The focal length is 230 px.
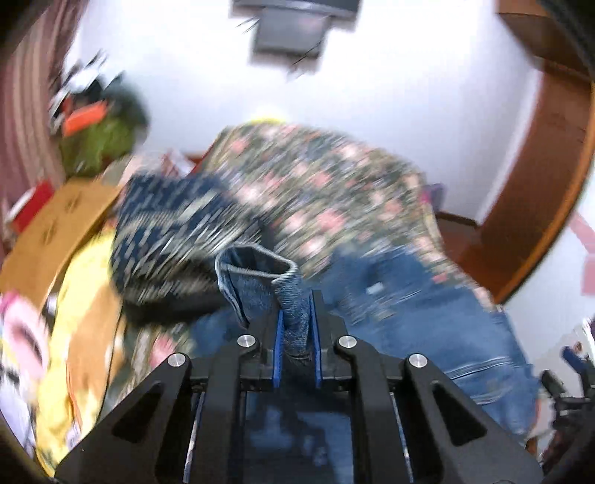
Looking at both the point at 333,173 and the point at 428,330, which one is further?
the point at 333,173

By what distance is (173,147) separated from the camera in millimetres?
1361

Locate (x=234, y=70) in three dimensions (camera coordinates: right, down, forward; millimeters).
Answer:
(-383, -1024, 1061)

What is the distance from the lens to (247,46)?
959 mm

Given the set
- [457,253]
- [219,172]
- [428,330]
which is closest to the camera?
[428,330]

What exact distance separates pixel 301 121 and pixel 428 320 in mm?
1369

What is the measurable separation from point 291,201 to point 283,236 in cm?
9.4

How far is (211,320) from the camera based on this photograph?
0.930 ft

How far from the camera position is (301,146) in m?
0.688

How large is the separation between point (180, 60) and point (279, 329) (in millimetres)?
1617

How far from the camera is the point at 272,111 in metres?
1.271

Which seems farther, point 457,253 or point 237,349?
point 457,253

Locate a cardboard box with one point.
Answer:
[55, 231]

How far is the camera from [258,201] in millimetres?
533

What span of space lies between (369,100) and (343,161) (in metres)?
0.901

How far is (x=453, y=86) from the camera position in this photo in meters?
1.063

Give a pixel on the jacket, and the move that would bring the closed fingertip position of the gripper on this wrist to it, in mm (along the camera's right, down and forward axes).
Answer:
(427, 317), offset (195, 81, 160)

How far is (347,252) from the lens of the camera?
14.93 inches

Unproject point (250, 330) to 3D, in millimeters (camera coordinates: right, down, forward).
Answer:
(-19, 36, 86)
